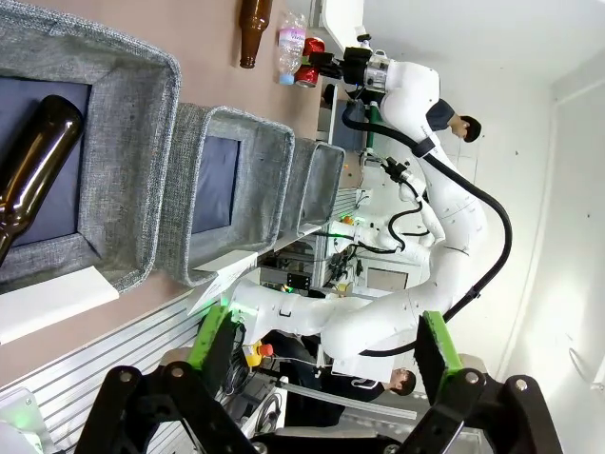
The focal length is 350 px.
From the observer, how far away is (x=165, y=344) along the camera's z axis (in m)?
0.710

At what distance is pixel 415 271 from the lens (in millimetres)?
2938

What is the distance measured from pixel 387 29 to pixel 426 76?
2.309 metres

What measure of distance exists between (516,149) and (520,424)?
325.7cm

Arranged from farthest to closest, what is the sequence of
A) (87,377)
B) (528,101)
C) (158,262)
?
(528,101)
(87,377)
(158,262)

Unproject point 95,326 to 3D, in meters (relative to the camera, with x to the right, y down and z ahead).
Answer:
(-0.247, 0.118, 0.349)

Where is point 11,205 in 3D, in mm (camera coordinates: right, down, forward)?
(-238, -19, 210)

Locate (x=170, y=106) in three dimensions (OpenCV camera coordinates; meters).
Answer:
(-0.123, -0.114, 0.295)

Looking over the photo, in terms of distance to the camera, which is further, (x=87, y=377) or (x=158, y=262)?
(x=87, y=377)

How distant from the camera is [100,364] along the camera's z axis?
1.721 ft

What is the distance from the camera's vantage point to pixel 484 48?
2.326 metres

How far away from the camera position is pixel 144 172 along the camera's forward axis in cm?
31.4

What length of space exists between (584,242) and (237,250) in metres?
2.632

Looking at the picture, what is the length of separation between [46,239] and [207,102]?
331 mm

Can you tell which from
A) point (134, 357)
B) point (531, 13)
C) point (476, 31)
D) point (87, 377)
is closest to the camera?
point (87, 377)

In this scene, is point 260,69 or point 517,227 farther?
point 517,227

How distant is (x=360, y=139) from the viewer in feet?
6.095

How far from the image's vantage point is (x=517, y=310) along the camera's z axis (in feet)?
8.979

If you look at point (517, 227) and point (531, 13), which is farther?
point (517, 227)

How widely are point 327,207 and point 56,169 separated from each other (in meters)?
0.823

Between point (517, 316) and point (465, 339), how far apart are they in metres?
0.553

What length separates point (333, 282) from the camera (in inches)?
84.41

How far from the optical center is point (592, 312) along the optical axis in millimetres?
1758
